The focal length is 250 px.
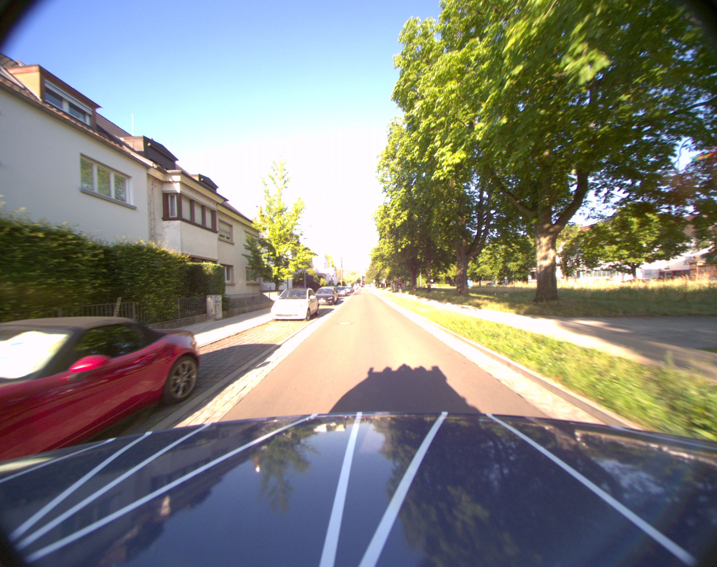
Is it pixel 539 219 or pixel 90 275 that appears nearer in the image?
pixel 90 275

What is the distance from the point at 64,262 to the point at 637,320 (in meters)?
15.9

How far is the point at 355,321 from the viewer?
11.6m

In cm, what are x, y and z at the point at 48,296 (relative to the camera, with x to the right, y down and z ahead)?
(-687, 22, 555)

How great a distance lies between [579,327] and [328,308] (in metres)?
14.1

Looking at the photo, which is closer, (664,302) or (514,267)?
(664,302)

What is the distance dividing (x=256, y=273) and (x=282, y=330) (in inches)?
468

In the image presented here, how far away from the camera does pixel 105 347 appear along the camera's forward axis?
2.67 metres

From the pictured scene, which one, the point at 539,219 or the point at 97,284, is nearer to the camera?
the point at 97,284

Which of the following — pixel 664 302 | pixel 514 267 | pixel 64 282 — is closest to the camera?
pixel 64 282

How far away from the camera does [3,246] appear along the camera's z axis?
485 centimetres

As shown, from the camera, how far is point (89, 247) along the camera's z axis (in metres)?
7.28

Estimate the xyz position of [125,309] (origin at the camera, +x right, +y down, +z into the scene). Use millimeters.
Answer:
(-7101, 713, 7634)

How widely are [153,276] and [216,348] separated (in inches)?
145

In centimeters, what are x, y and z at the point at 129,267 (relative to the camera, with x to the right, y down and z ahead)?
(-692, -56, 756)

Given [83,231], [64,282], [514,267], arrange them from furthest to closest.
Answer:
[514,267] → [83,231] → [64,282]

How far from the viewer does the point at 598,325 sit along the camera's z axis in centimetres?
769

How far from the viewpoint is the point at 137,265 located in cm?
775

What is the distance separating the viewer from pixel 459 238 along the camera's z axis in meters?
20.7

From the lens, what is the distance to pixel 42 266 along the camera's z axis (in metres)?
5.41

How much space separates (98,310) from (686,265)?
225ft

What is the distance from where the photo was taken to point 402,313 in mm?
14373

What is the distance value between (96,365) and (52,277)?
510cm
